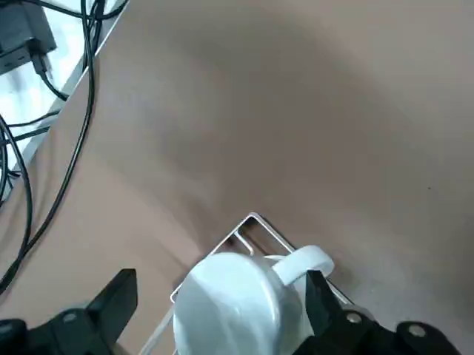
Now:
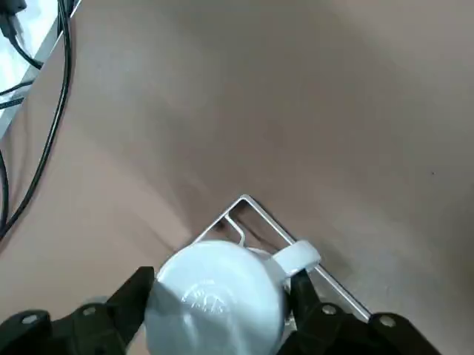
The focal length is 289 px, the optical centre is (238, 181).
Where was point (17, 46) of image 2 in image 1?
[47, 82]
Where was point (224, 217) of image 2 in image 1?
[233, 233]
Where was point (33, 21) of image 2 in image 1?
[62, 59]
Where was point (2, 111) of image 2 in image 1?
[29, 139]
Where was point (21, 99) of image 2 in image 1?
[47, 128]
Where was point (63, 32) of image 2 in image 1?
[88, 68]
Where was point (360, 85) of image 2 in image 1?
[357, 109]
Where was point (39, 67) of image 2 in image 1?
[65, 99]
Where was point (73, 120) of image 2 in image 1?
[94, 145]
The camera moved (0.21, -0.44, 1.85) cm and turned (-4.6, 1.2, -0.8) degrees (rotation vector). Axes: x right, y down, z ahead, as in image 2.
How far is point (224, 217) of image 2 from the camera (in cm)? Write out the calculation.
Same point in image 1: (233, 233)
Lens distortion: small
Without the rotation = (233, 233) rotated by (4.6, -1.2, 0.8) degrees = (226, 209)
Disparity in y = 209 − 217 = -8 px, too small to triangulate
Estimated depth ≈ 27.9 cm
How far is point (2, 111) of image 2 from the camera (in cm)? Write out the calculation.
Same point in image 1: (29, 139)
Lens distortion: small
Without the rotation = (29, 139) rotated by (4.6, -1.2, 0.8) degrees = (17, 111)
Disparity in x = 17 − 2 = 15 px
Pixels from centre = 17 − 238 = -221 px
Depth = (focal length × move right − pixels from centre × move ahead) ÷ disparity = (289 × 0.21 − (-221) × 1.85) ÷ 15 = (60.69 − (-408.85)) ÷ 15 = 469.54 ÷ 15 = 31.3 cm
